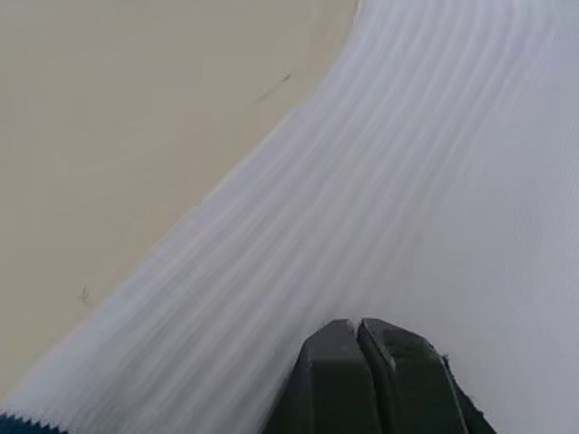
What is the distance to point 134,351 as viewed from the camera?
0.284ft

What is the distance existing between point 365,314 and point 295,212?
0.023 meters

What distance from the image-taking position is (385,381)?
0.069 metres

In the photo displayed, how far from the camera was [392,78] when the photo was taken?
140mm

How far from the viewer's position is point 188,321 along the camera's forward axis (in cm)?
9.0

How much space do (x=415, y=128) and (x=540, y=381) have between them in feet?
0.186

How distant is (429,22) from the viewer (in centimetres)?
15.2

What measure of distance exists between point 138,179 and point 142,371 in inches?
1.92

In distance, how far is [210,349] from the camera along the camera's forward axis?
0.086 meters

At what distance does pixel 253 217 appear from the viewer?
110 mm

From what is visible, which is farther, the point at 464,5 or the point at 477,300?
the point at 464,5

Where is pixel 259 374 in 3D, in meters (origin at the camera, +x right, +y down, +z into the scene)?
(-0.004, 0.022, 0.085)

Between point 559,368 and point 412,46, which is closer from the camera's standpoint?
point 559,368

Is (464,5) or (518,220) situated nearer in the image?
(518,220)

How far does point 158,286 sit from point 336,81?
65 mm

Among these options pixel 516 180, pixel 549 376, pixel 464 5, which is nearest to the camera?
pixel 549 376

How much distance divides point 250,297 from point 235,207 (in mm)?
23

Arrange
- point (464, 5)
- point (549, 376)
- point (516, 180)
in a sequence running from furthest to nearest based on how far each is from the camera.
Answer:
point (464, 5) > point (516, 180) > point (549, 376)

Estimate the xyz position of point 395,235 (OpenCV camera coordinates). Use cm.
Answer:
(1.8, 0.3, 11.0)

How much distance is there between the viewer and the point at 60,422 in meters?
0.080

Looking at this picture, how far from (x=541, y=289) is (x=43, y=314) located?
0.083 m

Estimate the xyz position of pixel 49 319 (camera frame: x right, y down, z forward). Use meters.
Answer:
(-0.039, 0.016, 0.100)

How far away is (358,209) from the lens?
113 millimetres
